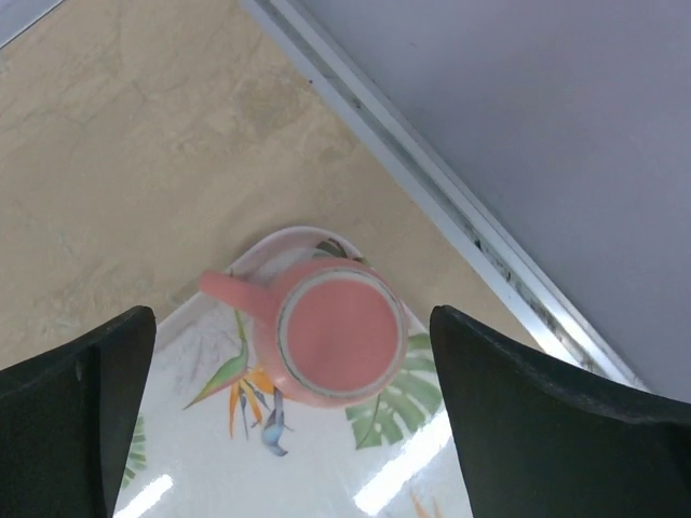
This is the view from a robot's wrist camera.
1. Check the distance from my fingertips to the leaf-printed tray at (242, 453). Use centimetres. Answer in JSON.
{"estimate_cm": 17.9}
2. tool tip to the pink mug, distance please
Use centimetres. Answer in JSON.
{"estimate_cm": 5.6}
